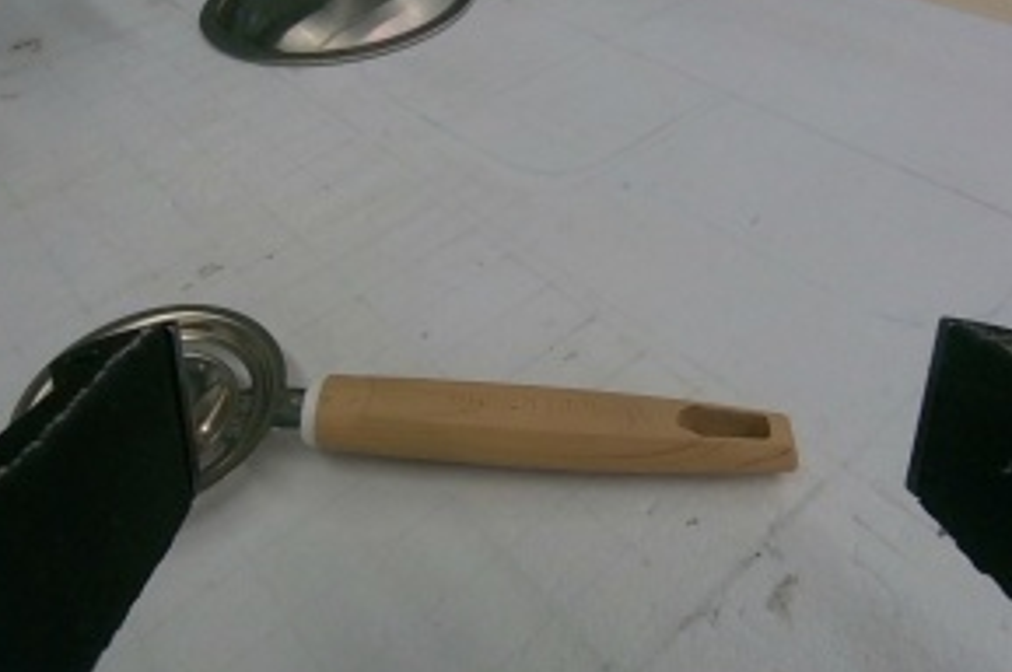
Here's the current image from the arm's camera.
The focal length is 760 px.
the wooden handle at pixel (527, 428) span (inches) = 4.7
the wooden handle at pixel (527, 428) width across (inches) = 0.7
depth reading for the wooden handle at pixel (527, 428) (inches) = 7.3
